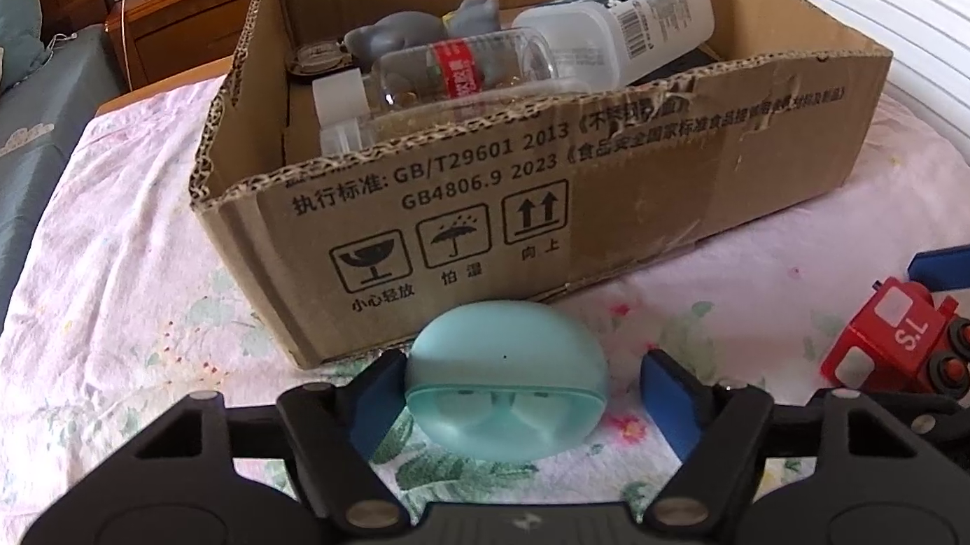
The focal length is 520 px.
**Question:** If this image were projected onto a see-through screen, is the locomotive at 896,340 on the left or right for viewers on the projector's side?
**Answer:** right

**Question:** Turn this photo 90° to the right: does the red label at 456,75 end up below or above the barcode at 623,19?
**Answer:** above

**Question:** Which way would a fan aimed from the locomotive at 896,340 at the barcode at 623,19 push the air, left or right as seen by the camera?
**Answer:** left

